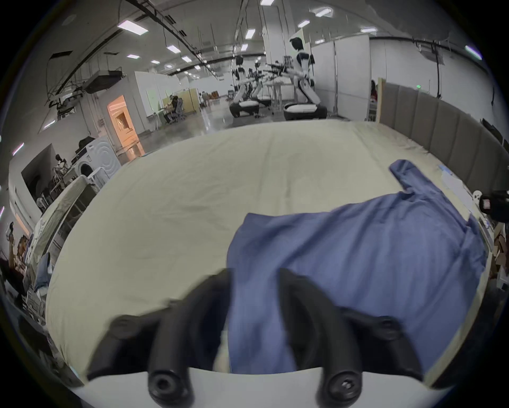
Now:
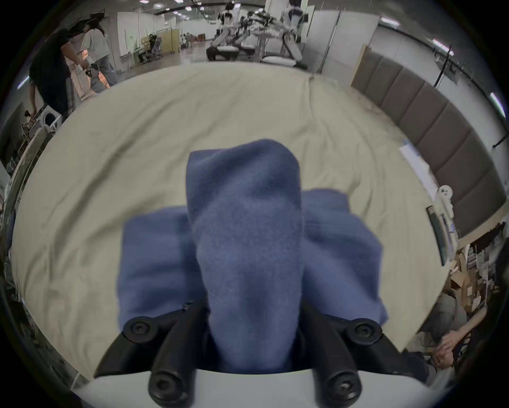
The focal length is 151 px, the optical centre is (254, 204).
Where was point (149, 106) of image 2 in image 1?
[265, 185]
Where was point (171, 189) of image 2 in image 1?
hidden
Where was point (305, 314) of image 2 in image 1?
on the gripper
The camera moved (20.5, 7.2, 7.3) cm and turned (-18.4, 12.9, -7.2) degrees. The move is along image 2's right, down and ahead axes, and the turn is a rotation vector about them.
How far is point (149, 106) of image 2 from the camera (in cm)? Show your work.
In image 1: (265, 185)
Lens distortion: too large to triangulate
Depth by eye ≈ 24.1 cm
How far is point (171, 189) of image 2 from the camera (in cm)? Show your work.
In image 1: hidden, so can't triangulate
Depth by eye ≈ 14.9 cm
